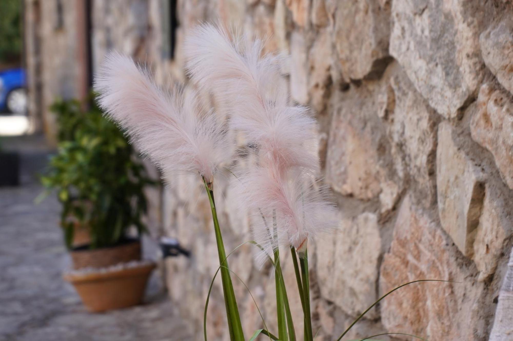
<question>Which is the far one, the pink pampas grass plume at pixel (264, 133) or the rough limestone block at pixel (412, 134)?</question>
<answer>the rough limestone block</answer>
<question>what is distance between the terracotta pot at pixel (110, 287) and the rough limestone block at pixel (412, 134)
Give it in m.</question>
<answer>2.54 metres</answer>
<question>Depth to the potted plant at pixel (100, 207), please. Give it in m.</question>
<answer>4.10 metres</answer>
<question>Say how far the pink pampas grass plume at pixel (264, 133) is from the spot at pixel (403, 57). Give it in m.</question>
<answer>0.45 metres</answer>
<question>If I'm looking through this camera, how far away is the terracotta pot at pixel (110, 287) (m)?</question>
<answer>4.06 metres</answer>
